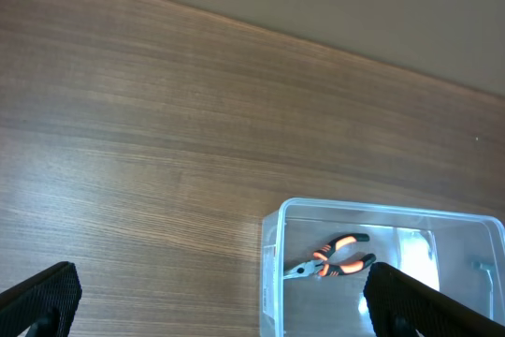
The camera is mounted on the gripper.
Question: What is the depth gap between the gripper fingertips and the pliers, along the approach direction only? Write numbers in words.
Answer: ten inches

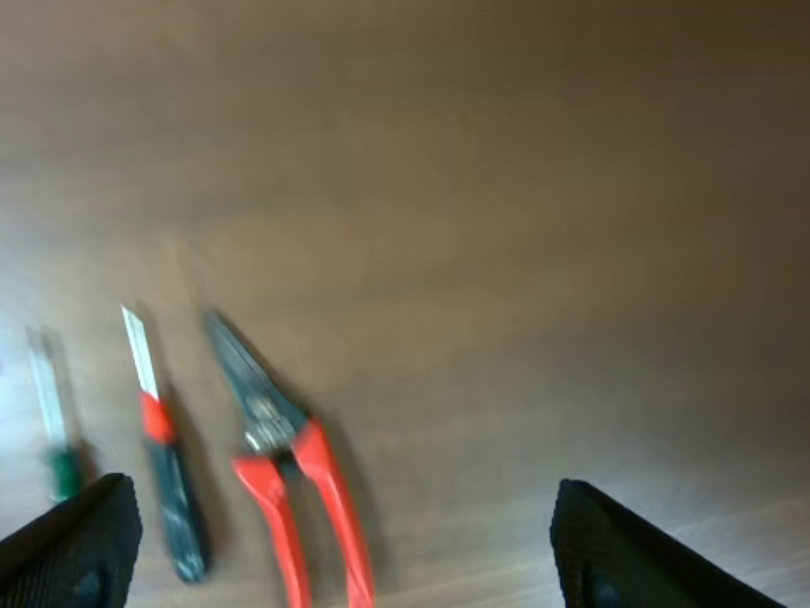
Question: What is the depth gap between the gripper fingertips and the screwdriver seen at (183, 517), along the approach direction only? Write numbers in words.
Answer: five inches

